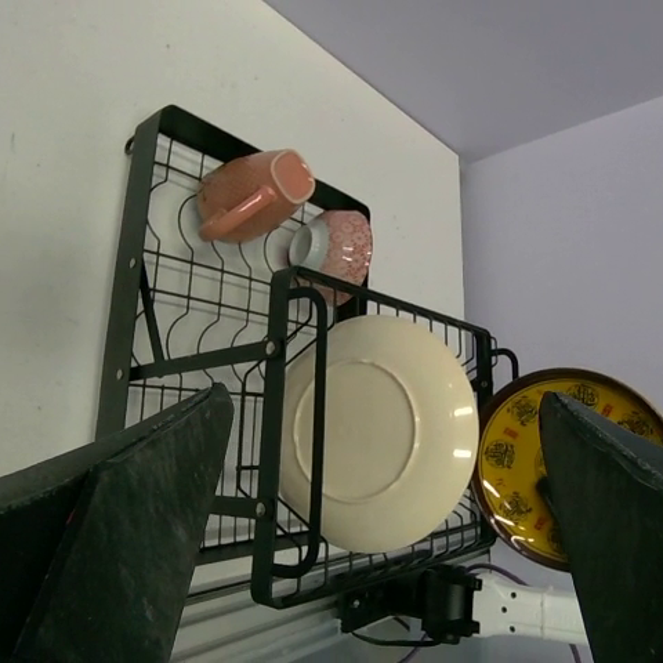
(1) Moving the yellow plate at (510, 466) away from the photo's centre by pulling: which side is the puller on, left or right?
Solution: right
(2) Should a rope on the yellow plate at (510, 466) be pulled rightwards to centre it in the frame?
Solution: no
